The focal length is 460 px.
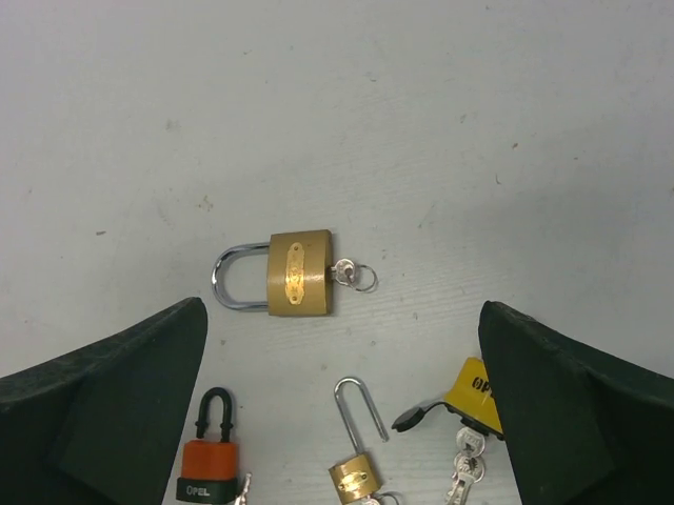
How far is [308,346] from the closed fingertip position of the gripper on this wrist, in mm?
220

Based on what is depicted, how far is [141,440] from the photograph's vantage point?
0.339 feet

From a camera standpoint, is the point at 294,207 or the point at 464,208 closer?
the point at 464,208

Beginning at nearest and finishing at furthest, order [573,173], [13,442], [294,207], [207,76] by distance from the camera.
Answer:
[13,442]
[573,173]
[294,207]
[207,76]

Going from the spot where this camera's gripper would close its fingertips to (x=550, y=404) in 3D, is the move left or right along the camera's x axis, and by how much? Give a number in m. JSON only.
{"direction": "right", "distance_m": 0.044}

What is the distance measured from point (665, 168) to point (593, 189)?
1.79 inches

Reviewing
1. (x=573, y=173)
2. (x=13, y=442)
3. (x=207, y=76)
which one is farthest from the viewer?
(x=207, y=76)

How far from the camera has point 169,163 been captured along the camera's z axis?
447mm

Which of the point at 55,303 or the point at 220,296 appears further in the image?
the point at 55,303

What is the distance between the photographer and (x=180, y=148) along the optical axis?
0.445 m

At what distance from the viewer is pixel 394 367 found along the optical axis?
33.4 centimetres

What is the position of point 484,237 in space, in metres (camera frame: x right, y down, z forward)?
(0.107, -0.011, 0.329)

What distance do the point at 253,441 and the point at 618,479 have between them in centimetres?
33.1

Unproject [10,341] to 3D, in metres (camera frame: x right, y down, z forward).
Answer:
(-0.338, 0.092, 0.478)

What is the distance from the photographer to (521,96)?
339 mm

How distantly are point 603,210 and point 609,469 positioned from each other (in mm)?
274

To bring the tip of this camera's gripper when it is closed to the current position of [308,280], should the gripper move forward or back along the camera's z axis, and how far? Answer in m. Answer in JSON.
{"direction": "forward", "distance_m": 0.203}

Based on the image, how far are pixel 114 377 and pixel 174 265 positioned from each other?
1.137ft

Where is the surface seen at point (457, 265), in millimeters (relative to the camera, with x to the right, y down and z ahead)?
(88, 10, 332)

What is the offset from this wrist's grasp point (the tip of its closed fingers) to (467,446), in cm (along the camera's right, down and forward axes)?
(8.7, 11.4, 15.7)

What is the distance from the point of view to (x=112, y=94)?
0.493 meters

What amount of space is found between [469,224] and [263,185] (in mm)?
180

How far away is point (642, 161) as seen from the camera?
0.301 m

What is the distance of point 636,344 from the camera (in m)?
0.283

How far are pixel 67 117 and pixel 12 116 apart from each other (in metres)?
0.094

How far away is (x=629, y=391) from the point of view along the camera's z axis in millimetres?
71

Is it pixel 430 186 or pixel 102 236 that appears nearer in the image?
pixel 430 186
